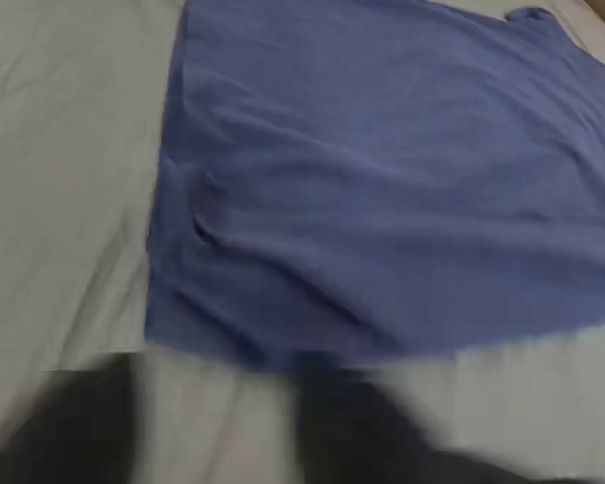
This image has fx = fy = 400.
**Question:** What distance separates the spot at pixel (x=25, y=393) from the camera? Roughly is fine.
**Answer:** 14 cm

**Question:** What's the depth of the spot at pixel (x=82, y=110) in this frame? Roughly is fine.
**Answer:** 23 cm

**Question:** How far back from the lens is the spot at pixel (x=301, y=130)? Roughly is fine.
**Answer:** 26 cm

**Question:** Estimate the camera's range to the spot at pixel (x=146, y=477). Roughly is fine.
**Answer:** 14 cm

**Question:** Of the two, the spot at pixel (x=68, y=182) and the spot at pixel (x=276, y=155), which one is farther back?
**Answer:** the spot at pixel (x=276, y=155)

**Question:** Estimate depth: the spot at pixel (x=409, y=372). Roughly is fine.
**Answer:** 20 cm

